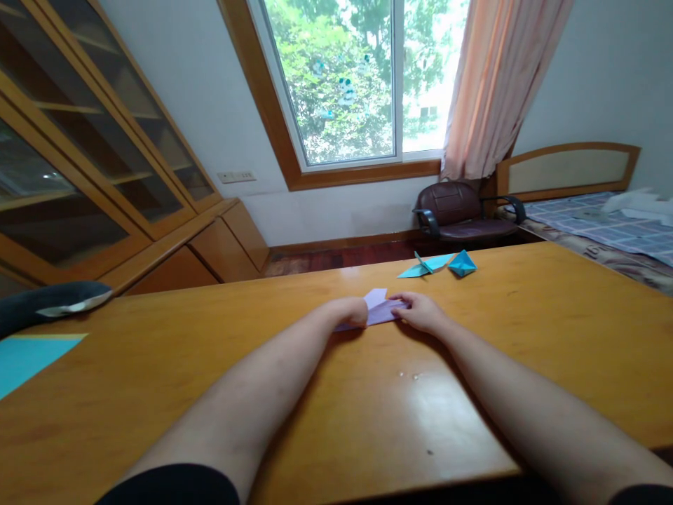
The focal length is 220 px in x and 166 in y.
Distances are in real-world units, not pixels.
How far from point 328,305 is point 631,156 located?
270.0 cm

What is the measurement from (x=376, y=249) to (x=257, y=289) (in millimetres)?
1508

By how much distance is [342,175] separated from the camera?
1644 mm

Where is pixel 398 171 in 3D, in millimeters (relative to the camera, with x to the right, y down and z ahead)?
(469, -809, 1605)

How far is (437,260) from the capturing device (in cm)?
55.7

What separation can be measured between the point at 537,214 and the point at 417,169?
93.6 cm

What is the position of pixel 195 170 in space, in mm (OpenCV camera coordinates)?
(-962, -746, 1612)

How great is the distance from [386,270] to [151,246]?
1001mm

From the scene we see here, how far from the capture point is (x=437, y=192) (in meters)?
1.589

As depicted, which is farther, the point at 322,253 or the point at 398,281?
the point at 322,253

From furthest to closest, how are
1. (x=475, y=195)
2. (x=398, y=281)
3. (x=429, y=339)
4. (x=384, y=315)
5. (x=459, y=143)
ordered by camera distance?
(x=475, y=195) → (x=459, y=143) → (x=398, y=281) → (x=384, y=315) → (x=429, y=339)

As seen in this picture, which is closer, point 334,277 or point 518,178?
point 334,277

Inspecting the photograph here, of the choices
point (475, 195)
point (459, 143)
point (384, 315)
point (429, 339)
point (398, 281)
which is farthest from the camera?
point (475, 195)

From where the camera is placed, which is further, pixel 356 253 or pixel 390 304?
pixel 356 253

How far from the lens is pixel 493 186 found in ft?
5.137

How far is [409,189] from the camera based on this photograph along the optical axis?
1.729 m

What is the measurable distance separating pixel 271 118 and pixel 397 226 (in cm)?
133.4

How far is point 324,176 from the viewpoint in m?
1.637

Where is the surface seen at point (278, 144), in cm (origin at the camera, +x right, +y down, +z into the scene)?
(-37.6, -95.1, 149.7)

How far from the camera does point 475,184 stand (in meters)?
1.605

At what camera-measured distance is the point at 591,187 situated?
1521 millimetres

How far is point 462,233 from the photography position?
4.274 feet

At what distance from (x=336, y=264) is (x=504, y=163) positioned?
1573mm
